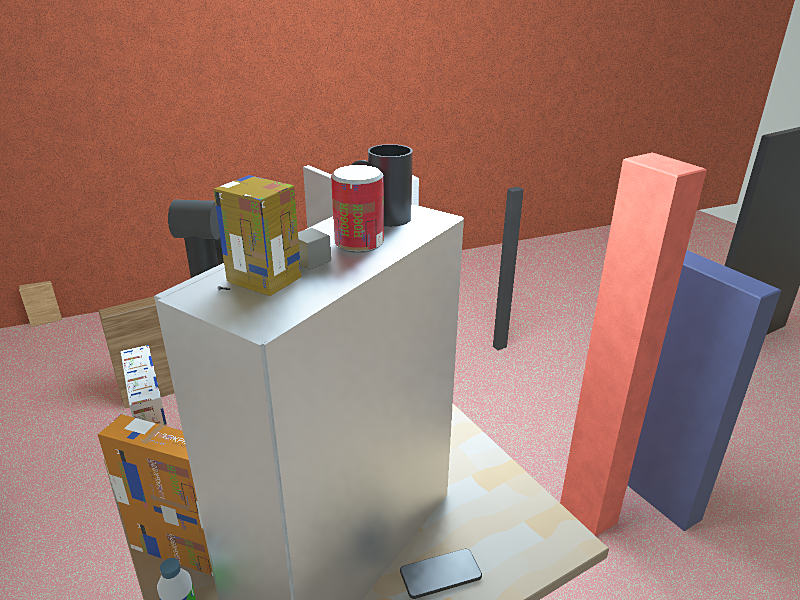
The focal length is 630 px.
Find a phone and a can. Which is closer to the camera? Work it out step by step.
Phone: at (440, 573), depth ≈ 116.9 cm
Can: at (358, 208), depth ≈ 88.2 cm
Comparison: 88.2 < 116.9
Closer: can
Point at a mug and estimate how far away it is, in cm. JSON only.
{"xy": [393, 180], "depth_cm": 96.8}
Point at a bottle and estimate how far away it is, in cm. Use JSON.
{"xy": [174, 582], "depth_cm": 102.5}
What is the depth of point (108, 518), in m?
2.381
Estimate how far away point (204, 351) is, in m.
0.779
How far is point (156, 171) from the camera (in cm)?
347.0
